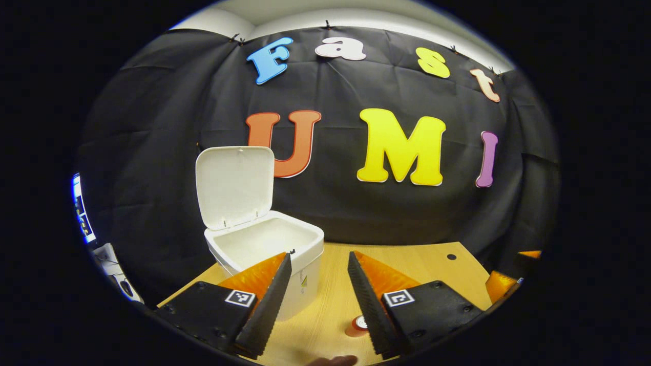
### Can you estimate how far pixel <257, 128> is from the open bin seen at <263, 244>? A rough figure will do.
around 0.48 metres

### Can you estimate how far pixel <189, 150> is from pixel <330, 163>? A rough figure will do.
around 0.68 metres

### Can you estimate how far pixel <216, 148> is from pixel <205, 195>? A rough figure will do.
around 0.10 metres

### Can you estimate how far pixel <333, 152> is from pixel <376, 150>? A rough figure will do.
around 0.15 metres

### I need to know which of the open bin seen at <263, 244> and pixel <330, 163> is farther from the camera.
pixel <330, 163>

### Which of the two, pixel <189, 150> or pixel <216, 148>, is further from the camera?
pixel <189, 150>

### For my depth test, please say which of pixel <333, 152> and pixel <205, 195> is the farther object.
pixel <333, 152>

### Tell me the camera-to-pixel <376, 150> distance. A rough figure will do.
around 0.52 metres

